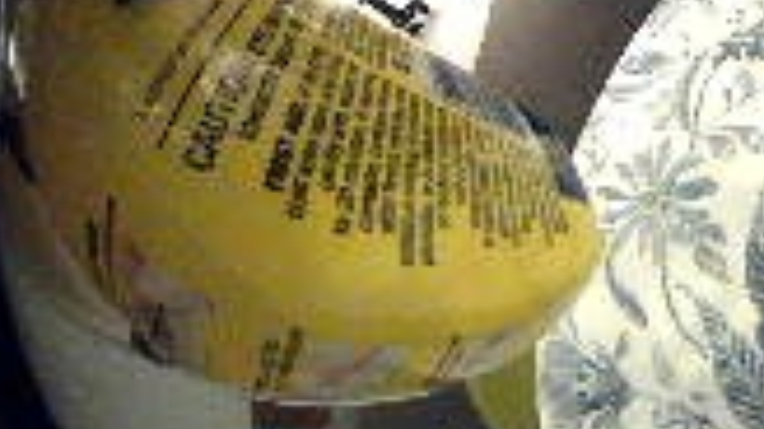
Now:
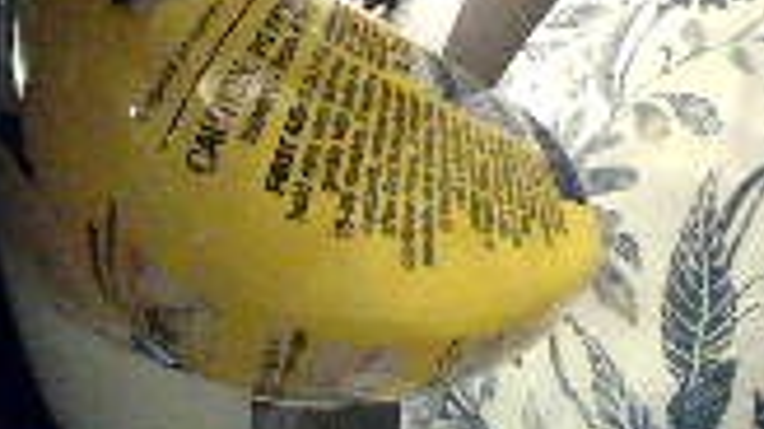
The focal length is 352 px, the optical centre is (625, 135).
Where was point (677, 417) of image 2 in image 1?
[763, 338]
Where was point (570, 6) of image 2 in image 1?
[640, 53]
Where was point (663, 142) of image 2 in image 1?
[733, 160]
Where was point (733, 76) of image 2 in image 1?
out of view
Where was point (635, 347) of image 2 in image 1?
[731, 296]
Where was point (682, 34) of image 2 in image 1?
[736, 81]
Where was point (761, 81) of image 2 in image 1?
out of view
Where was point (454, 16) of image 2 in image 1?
[477, 34]
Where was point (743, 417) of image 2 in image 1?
out of view
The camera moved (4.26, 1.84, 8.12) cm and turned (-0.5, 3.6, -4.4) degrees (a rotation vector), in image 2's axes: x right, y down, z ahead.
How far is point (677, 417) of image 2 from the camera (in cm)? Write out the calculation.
Match in image 1: (763, 338)
Lens distortion: too large to triangulate
Estimated depth ~ 11.3 cm
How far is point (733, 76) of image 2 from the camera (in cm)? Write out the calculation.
Match in image 1: out of view, so can't triangulate
Estimated depth ~ 17.1 cm
